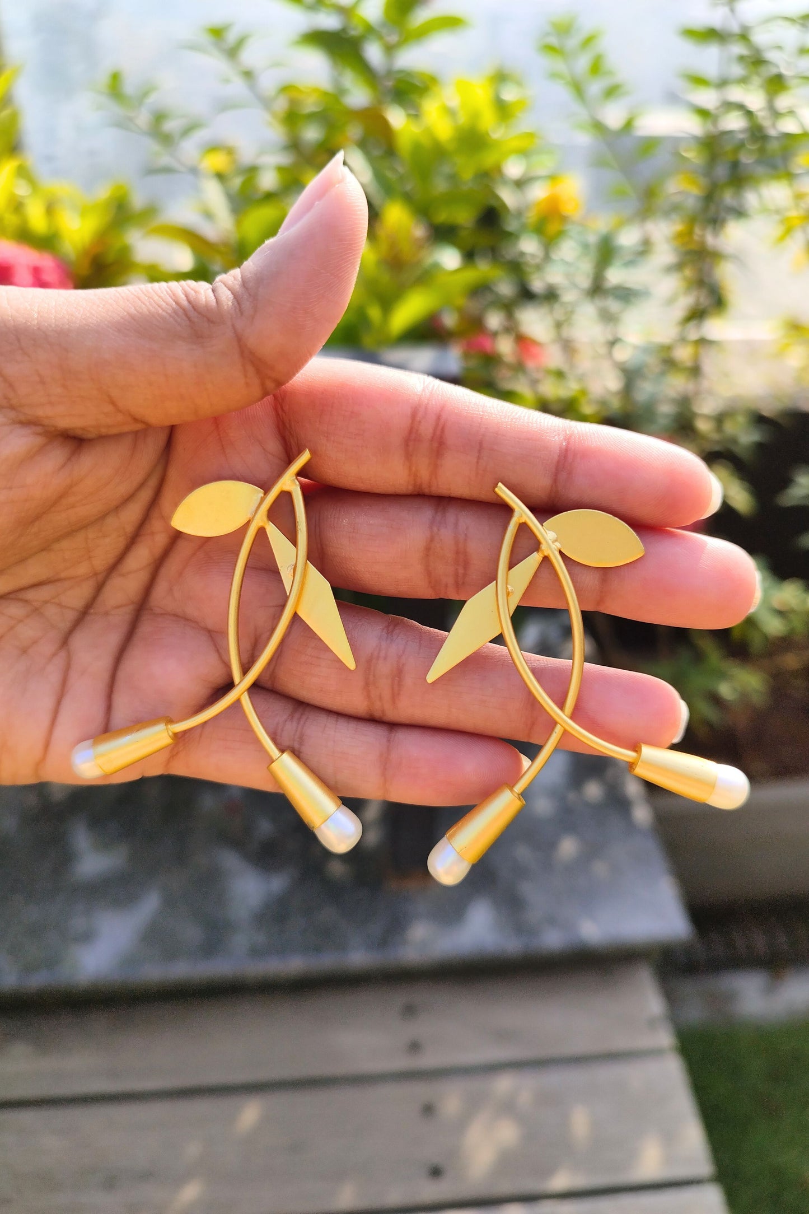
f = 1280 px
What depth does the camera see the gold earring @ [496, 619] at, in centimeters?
It's 20.3 cm away.
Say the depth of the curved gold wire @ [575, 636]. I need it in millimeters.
I'd say 196 mm.
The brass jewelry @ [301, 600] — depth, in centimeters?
The brass jewelry @ [301, 600] sits about 20.6 cm away.
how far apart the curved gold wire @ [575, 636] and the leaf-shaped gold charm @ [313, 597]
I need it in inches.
About 1.7 in, straight-line.
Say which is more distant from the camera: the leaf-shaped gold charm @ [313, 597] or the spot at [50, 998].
It would be the spot at [50, 998].
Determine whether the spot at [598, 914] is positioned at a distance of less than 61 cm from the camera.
yes
